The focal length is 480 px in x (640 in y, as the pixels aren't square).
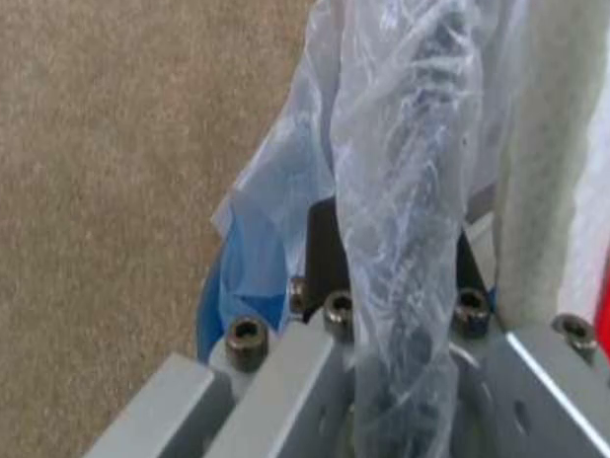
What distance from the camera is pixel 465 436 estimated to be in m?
0.100

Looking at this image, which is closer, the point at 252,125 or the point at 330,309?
the point at 330,309

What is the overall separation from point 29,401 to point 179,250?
0.426 ft

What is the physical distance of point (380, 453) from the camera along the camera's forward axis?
9.7 centimetres

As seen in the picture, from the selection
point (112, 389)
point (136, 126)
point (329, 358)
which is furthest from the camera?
point (136, 126)

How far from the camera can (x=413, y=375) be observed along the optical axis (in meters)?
0.098

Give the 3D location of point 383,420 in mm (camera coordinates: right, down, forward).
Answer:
(16, 29, 98)

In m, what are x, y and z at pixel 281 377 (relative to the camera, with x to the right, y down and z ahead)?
(-0.004, 0.019, 0.084)

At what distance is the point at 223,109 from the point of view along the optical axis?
1.469 feet

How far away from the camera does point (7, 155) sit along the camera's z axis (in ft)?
1.328

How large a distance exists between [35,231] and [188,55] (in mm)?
175

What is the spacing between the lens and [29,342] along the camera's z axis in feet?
1.201

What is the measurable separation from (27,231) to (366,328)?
14.52 inches

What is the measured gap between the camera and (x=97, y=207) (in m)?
0.403

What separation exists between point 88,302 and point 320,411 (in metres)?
0.338

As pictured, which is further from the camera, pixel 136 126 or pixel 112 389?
pixel 136 126

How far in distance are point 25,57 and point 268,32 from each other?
220 millimetres

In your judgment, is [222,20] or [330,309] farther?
[222,20]

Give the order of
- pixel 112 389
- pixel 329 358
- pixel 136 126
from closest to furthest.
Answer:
pixel 329 358
pixel 112 389
pixel 136 126

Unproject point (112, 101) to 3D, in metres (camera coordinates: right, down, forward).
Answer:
(-0.171, -0.086, 0.433)

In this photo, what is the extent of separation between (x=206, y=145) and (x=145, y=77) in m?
0.077

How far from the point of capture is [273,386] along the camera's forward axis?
8.2 centimetres

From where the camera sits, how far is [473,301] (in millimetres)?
105
